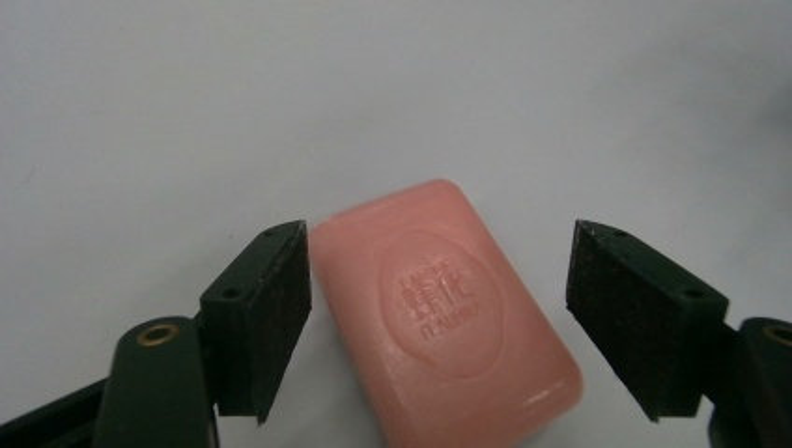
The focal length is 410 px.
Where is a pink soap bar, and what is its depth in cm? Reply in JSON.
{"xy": [469, 372], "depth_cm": 10.1}
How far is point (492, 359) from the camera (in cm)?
10.3
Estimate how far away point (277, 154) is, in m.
0.165
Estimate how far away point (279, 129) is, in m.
0.172
